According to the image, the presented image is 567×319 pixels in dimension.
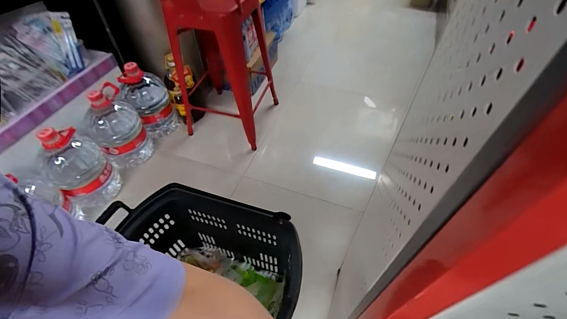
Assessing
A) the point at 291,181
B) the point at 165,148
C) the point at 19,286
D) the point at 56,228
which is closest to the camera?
the point at 19,286

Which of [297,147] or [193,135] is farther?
[297,147]

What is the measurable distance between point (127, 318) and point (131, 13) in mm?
1442

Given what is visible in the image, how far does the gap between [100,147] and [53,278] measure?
1.167 m

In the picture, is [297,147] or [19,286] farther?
[297,147]

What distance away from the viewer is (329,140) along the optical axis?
191.7cm

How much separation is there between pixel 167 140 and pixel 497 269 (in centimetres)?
151.9

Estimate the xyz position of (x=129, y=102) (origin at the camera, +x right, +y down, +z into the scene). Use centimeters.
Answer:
(-69.3, -25.6, 126.1)

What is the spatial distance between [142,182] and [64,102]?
1.663ft

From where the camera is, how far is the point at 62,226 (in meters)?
0.206

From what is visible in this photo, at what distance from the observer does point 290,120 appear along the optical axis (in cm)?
182.3

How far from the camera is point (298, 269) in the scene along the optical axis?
2.206ft

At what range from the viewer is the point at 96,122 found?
3.831ft

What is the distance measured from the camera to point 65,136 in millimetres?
1026

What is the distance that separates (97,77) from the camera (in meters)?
1.208

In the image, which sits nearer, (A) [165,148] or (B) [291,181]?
(A) [165,148]

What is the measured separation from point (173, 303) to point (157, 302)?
0.046 feet

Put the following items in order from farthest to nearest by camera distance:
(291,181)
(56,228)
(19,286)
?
(291,181), (56,228), (19,286)

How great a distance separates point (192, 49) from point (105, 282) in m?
1.216

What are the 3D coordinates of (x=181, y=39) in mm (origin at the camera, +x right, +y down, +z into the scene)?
(-415, -490, 1141)

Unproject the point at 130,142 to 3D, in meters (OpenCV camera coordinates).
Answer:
(-0.698, -0.077, 1.277)

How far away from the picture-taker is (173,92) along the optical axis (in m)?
1.366

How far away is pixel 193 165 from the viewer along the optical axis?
137.0 cm
